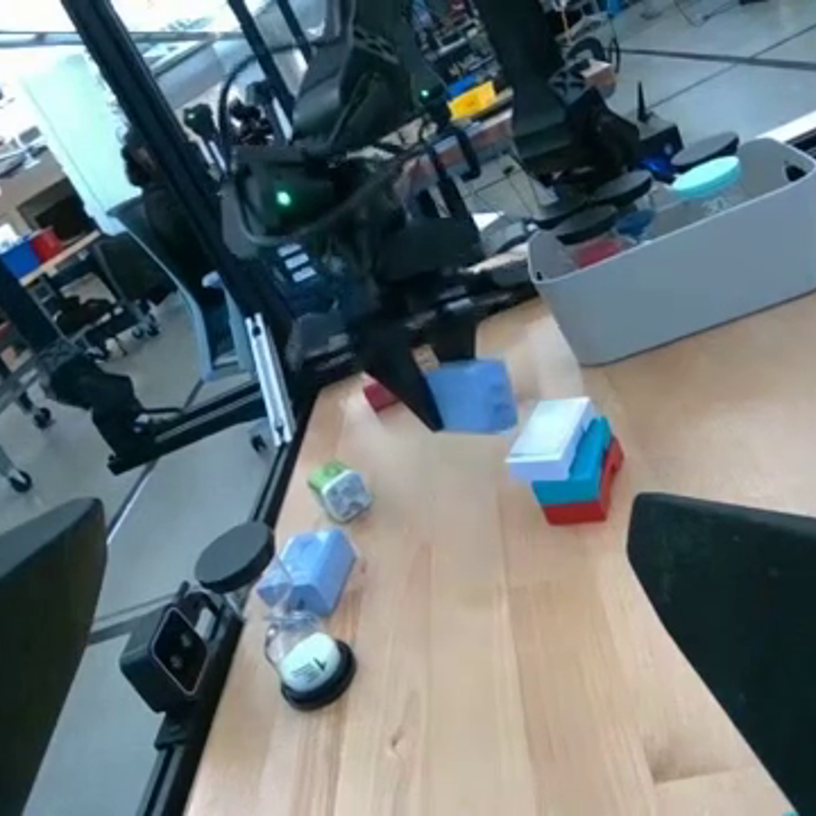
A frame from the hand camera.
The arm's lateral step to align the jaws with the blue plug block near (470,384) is 98 mm right.
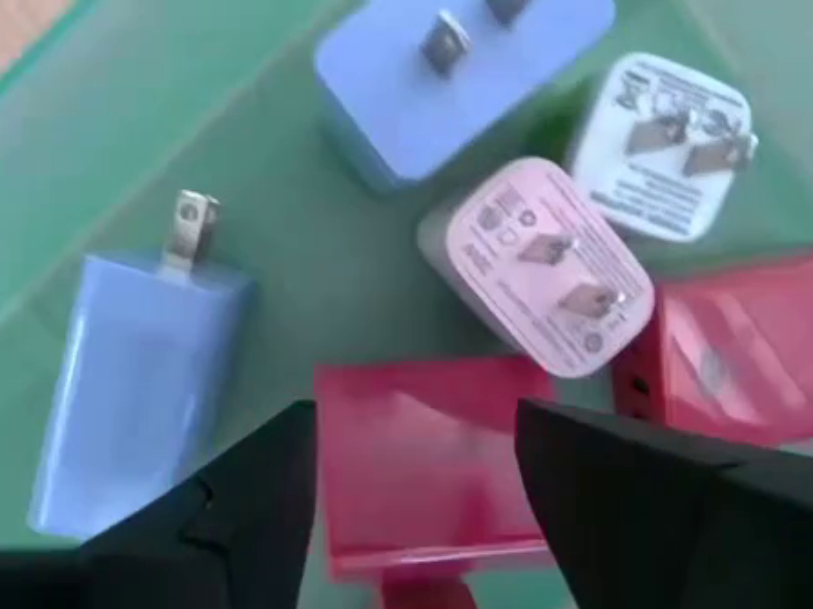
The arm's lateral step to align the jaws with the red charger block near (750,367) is 79 mm right.
